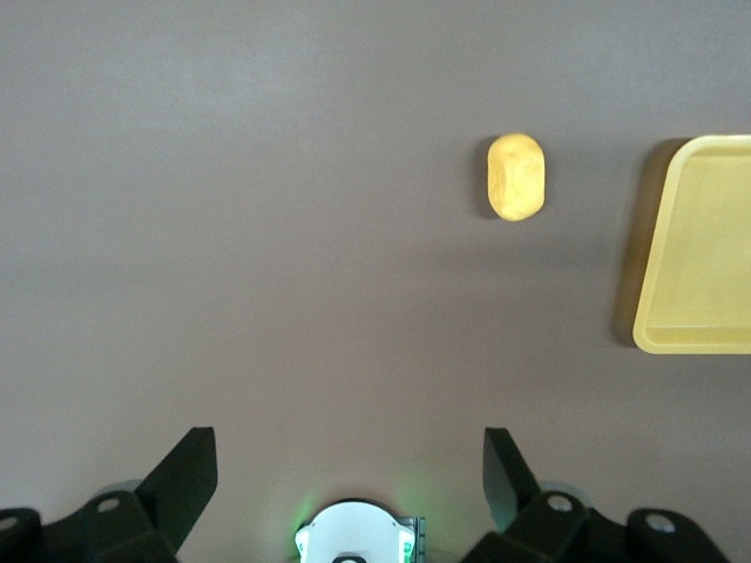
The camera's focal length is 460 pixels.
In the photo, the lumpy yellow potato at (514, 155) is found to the right of the gripper.
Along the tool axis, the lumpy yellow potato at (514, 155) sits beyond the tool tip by 0.306m.
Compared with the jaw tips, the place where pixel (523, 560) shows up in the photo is lower.
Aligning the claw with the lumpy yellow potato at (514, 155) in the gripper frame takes 0.146m right and 0.168m up.
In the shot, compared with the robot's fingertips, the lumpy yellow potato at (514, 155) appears higher.
